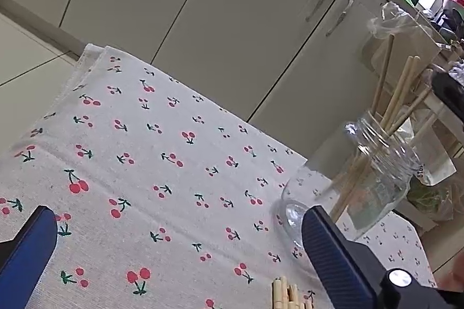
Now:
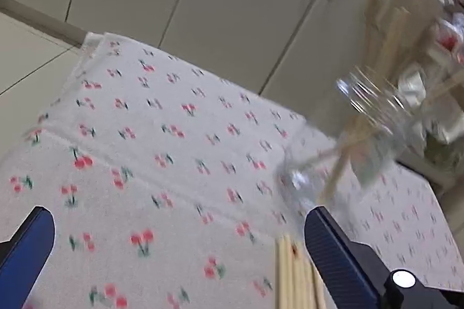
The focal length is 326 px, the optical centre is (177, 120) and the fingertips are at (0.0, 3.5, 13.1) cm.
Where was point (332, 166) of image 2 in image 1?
[329, 208]
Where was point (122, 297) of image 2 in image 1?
out of view
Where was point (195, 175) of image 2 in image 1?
[194, 208]
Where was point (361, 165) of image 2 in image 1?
[358, 210]
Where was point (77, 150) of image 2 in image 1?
[72, 172]
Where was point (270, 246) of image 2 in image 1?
[266, 288]
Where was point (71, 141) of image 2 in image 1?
[66, 161]
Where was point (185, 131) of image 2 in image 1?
[184, 161]
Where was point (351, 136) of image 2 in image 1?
[348, 178]
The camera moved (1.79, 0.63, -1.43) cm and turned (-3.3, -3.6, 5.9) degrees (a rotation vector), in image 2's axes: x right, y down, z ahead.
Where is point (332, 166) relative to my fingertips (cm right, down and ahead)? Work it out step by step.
In image 1: (329, 208)
Lens distortion: too large to triangulate
Depth ≈ 25.0 cm
Right of the camera ≈ 13.0 cm
Down from the camera ≈ 3.8 cm
Offset = (right, down, depth) - fingertips = (13.0, 3.8, 25.0) - (0.0, 3.5, 13.1) = (13.0, 0.3, 11.9) cm
Would the fingertips close on that exact spot? no
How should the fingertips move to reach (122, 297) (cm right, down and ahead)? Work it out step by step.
In image 1: out of view, so can't triangulate
Depth ≈ 14.6 cm
Right of the camera ≈ -2.8 cm
Down from the camera ≈ 9.0 cm
Offset = (right, down, depth) - fingertips = (-2.8, 9.0, 14.6) - (0.0, 3.5, 13.1) = (-2.8, 5.5, 1.5) cm
Would the fingertips close on that exact spot? no
